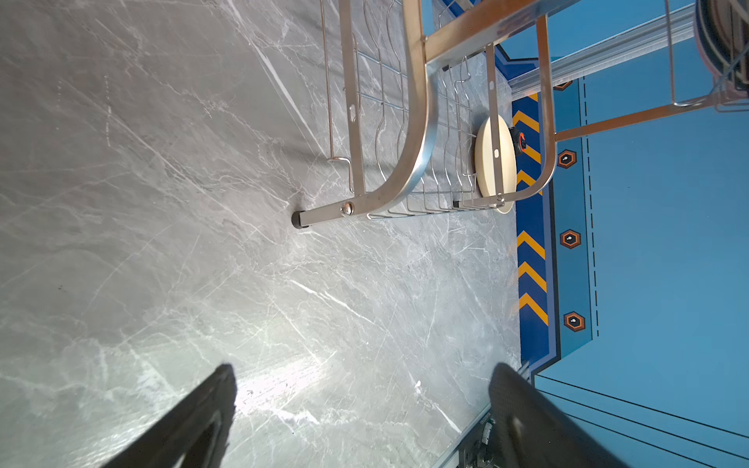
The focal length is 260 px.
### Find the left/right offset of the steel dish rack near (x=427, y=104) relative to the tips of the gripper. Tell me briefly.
34 millimetres right, approximately.

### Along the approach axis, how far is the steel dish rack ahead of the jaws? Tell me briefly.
Roughly 87 millimetres ahead of the tips.

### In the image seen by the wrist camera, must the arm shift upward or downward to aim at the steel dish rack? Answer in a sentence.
Nudge it up.

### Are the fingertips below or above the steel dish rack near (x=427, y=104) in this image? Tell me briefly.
The fingertips appear below the steel dish rack near (x=427, y=104) in the image.

